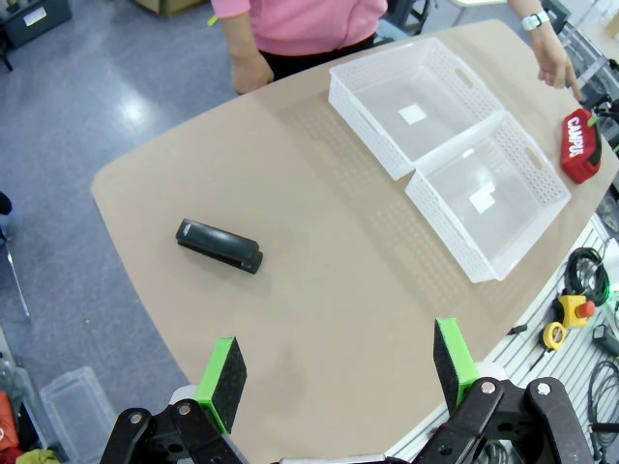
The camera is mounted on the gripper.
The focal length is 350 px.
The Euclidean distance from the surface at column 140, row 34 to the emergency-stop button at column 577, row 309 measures two hundred forty-seven centimetres.
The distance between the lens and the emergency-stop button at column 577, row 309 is sixty-four centimetres.
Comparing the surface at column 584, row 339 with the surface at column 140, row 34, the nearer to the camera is the surface at column 584, row 339.
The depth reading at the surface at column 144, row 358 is one hundred twenty-one centimetres.
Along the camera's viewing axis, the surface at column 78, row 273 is one hundred twenty-seven centimetres out.
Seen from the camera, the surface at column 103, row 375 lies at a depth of one hundred sixteen centimetres.
